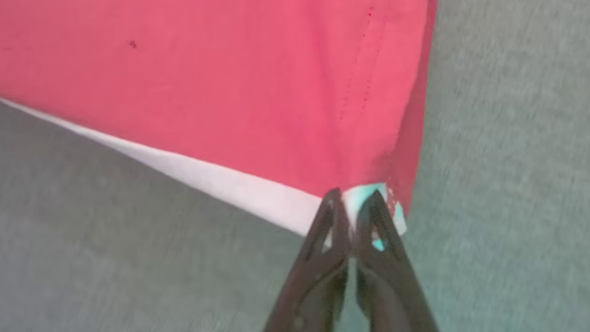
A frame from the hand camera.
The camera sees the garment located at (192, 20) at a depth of 182 millimetres.
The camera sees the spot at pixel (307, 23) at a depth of 165 millimetres.
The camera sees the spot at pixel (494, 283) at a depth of 144 millimetres.
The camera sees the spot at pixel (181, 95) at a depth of 177 millimetres.
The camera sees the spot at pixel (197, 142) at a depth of 168 millimetres.
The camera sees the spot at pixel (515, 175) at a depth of 150 millimetres.
